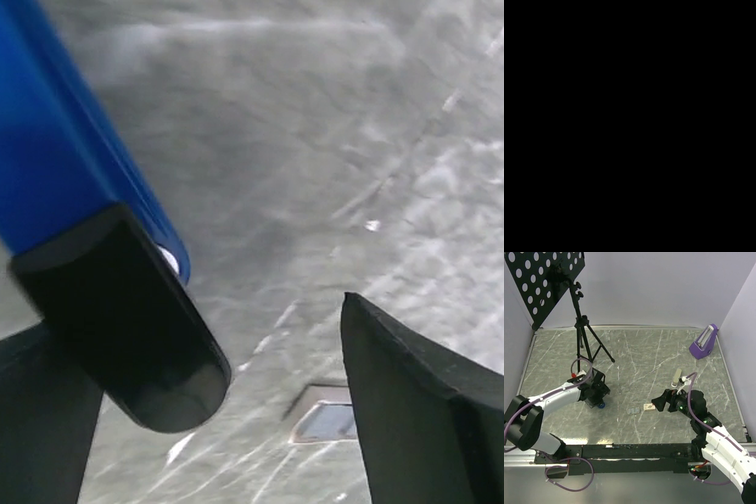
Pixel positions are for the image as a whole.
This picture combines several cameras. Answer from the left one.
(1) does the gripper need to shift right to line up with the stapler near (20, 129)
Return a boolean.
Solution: false
